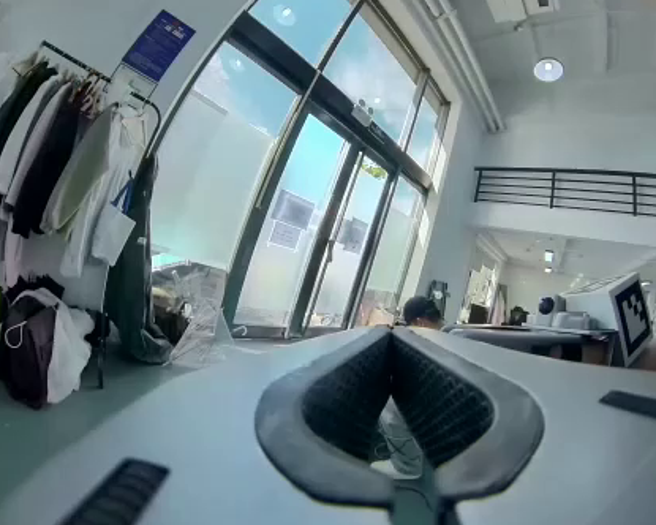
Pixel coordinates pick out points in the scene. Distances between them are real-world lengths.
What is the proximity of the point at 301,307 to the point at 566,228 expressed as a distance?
4.279m

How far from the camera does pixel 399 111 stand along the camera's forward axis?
9.554 ft

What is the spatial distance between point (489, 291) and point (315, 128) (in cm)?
555.4

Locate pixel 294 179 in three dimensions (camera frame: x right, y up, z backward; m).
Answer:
(-0.350, 0.806, -2.312)

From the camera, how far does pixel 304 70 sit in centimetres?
190.5

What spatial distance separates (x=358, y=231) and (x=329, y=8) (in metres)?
2.793

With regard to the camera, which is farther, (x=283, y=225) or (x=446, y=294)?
(x=446, y=294)

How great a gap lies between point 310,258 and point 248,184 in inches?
39.30

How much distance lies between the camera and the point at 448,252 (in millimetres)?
3984

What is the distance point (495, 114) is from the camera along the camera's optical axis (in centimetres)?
345.9

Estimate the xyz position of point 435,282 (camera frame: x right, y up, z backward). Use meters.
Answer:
(1.838, -0.398, -3.926)

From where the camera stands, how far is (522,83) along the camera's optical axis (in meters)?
3.056

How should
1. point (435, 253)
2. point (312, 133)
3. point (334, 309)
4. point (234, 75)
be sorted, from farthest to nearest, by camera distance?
point (435, 253) → point (334, 309) → point (312, 133) → point (234, 75)

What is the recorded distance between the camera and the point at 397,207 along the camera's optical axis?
10.933ft

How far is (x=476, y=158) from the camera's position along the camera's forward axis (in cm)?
404.0

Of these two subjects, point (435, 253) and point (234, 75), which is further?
point (435, 253)

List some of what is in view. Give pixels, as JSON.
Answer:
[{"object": "coat rack", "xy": [40, 128]}]

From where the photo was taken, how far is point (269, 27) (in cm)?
163.8
